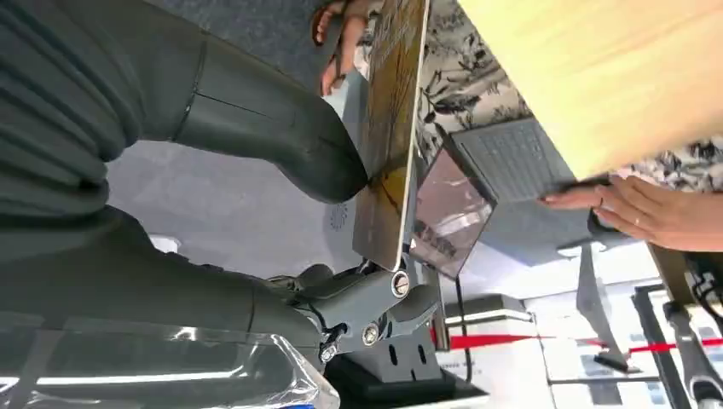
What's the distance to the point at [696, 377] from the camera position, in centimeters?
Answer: 131.5 centimeters
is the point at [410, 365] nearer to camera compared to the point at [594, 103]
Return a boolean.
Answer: false
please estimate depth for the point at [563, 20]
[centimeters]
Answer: 26.3 centimeters
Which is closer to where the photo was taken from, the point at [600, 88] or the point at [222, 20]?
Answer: the point at [600, 88]
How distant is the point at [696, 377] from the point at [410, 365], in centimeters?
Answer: 118.5 centimeters
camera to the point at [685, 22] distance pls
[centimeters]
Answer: 27.0 centimeters
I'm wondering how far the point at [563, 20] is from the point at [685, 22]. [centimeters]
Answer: 9.3 centimeters
